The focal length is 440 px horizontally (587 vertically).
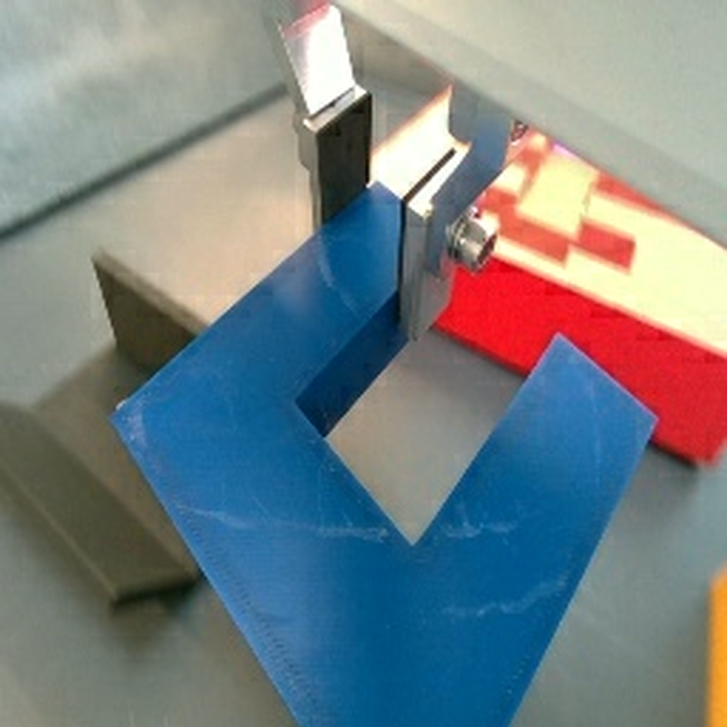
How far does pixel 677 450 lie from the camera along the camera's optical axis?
0.760 feet

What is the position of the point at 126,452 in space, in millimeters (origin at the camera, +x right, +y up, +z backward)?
(-110, -32, -211)

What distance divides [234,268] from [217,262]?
14 millimetres

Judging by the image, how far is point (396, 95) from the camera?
21.14 inches

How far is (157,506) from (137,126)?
12.12 inches

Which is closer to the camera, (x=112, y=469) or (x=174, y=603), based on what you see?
(x=174, y=603)

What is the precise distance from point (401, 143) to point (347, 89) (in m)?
0.194

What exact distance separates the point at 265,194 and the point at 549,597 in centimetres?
33.8

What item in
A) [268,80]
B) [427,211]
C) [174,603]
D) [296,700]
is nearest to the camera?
[296,700]

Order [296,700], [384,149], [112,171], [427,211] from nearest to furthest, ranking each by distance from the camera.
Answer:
[296,700] < [427,211] < [384,149] < [112,171]

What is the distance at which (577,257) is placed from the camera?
243 millimetres

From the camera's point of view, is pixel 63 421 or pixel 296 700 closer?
pixel 296 700

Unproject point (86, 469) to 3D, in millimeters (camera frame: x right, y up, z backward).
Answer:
(-124, -37, -203)

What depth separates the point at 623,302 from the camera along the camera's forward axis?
0.221 m

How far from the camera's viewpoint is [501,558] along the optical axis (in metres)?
0.103

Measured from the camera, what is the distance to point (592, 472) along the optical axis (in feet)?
0.375

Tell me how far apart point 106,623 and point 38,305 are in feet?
0.598

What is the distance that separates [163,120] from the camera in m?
0.412

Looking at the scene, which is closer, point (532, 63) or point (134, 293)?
point (532, 63)

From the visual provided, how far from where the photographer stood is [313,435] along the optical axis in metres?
0.116

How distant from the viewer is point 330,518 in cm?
10.6

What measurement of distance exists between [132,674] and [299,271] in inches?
5.08

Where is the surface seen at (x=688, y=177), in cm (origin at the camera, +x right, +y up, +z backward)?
(4.4, 1.8, -5.8)
